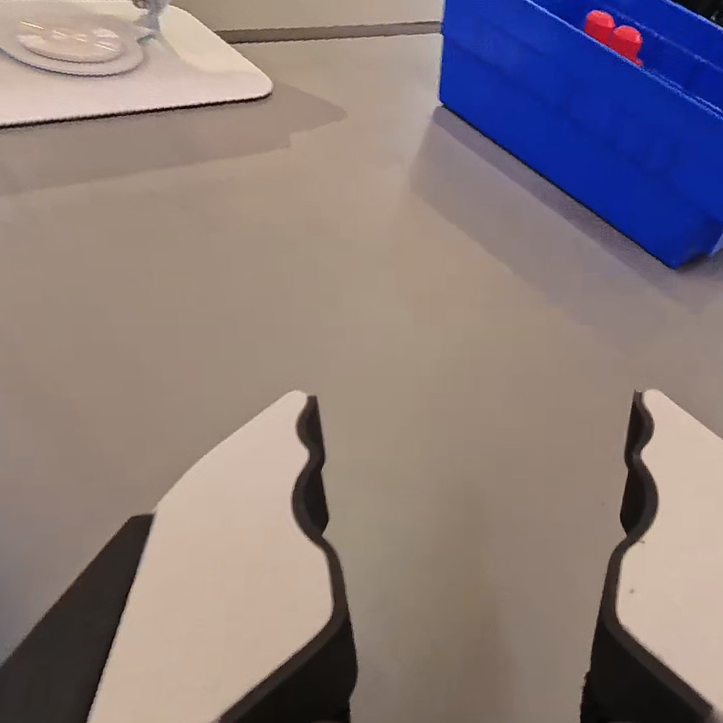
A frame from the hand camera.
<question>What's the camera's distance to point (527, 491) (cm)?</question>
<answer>24.5 cm</answer>
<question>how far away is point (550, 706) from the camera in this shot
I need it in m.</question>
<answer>0.179 m</answer>
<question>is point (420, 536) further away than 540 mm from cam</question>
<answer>no</answer>
